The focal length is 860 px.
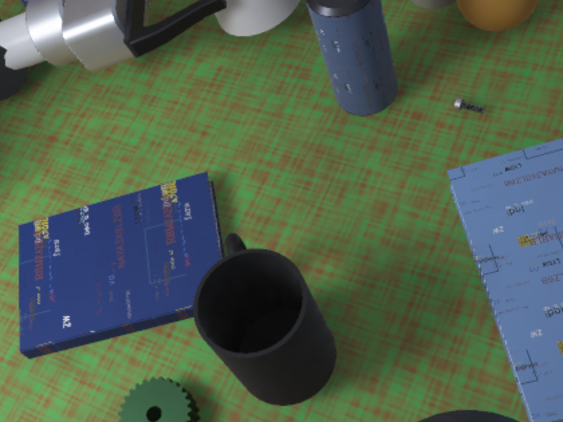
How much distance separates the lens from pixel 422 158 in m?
0.703

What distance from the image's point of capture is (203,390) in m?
0.650

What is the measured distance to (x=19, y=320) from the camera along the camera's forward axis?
698mm

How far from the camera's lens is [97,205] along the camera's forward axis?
735 mm

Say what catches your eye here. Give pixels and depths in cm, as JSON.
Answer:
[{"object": "book", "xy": [115, 265], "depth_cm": 70.1}]

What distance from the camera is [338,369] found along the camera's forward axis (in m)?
0.634

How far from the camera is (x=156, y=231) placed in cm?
70.8

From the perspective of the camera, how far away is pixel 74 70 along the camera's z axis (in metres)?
0.844

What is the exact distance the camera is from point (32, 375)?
0.690 meters
